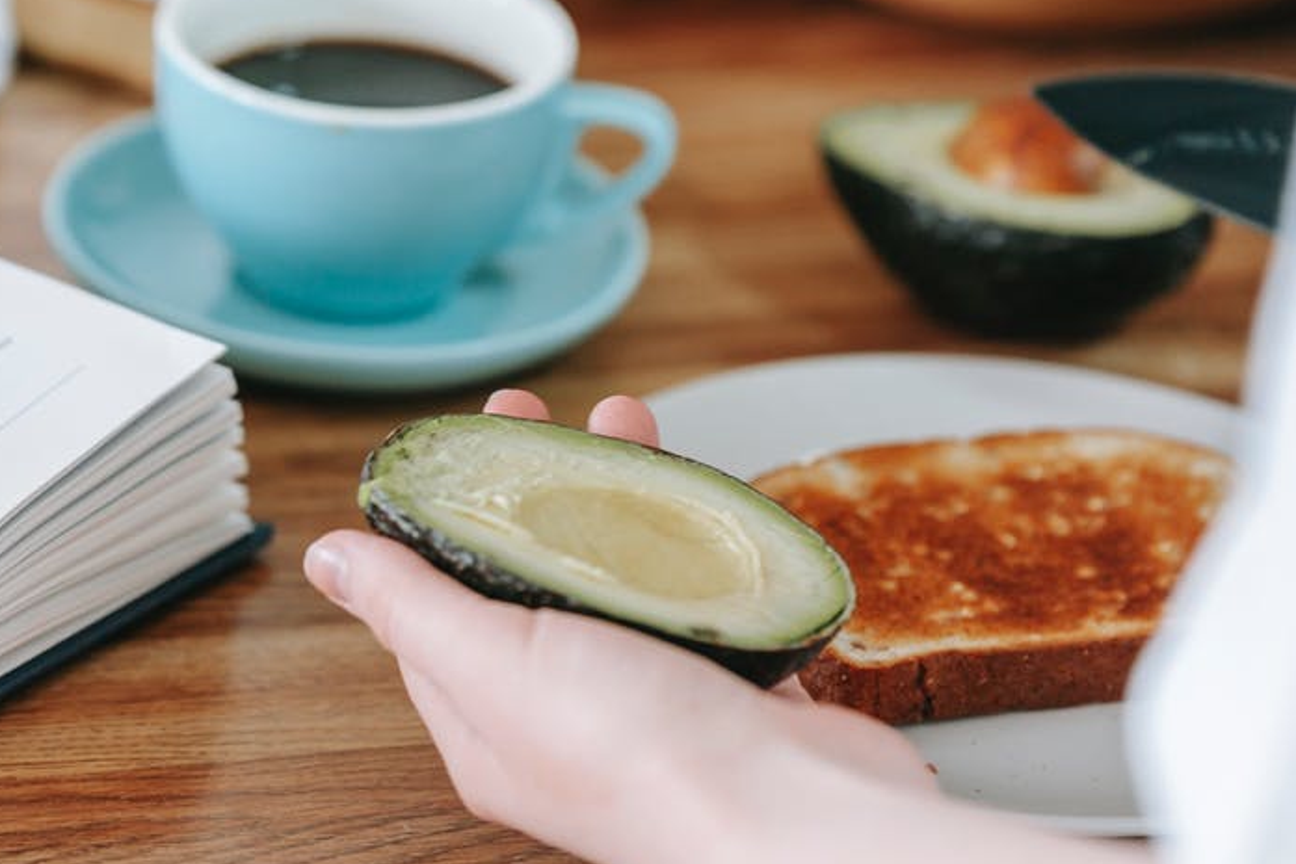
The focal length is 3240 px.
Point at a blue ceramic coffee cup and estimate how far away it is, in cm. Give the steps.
Pixel: (387, 164)
Edges: (158, 106), (672, 155)
Apparent span = sqrt((672 - 158)^2 + (155 - 106)^2) = 516 px
True span: about 12.5 cm
Distance = focal length * true span / apparent span = 3240 * 12.5 / 516 = 78.5 cm
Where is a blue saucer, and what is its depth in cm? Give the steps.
Pixel: (277, 344)
Edges: (51, 233), (603, 322)
Apparent span = sqrt((603 - 51)^2 + (322 - 233)^2) = 559 px
True span: about 14.2 cm
Distance = focal length * true span / apparent span = 3240 * 14.2 / 559 = 82.3 cm
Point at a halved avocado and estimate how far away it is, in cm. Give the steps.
Pixel: (612, 537)
Edges: (367, 456), (848, 612)
Apparent span = sqrt((848 - 367)^2 + (612 - 456)^2) = 506 px
True span: about 9.5 cm
Distance = focal length * true span / apparent span = 3240 * 9.5 / 506 = 60.8 cm
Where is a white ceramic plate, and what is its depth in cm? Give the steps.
Pixel: (926, 409)
Edges: (843, 355), (1146, 829)
Apparent span = sqrt((1146 - 843)^2 + (829 - 355)^2) = 563 px
True span: about 13.2 cm
Distance = focal length * true span / apparent span = 3240 * 13.2 / 563 = 76.0 cm
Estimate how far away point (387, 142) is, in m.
0.751
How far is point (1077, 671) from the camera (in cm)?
67.9
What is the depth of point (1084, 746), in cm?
67.4
